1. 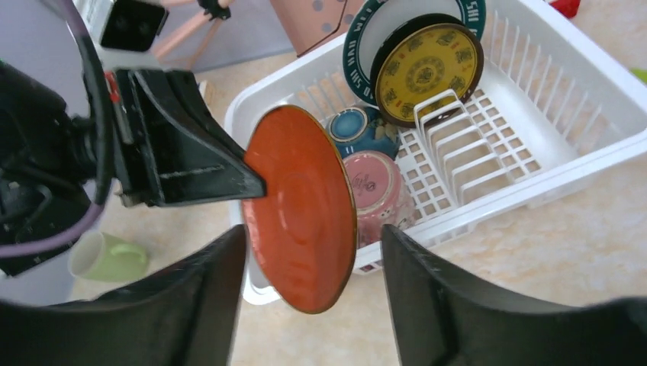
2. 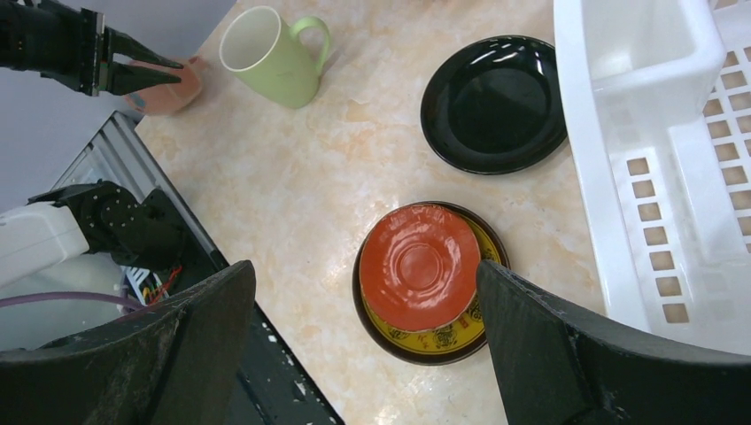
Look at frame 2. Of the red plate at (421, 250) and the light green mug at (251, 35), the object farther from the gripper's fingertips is the light green mug.
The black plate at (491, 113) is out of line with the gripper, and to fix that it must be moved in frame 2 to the left.
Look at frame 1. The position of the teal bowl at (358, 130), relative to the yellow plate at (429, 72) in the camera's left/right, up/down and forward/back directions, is 9.6 cm left, 7.7 cm down and 1.7 cm forward.
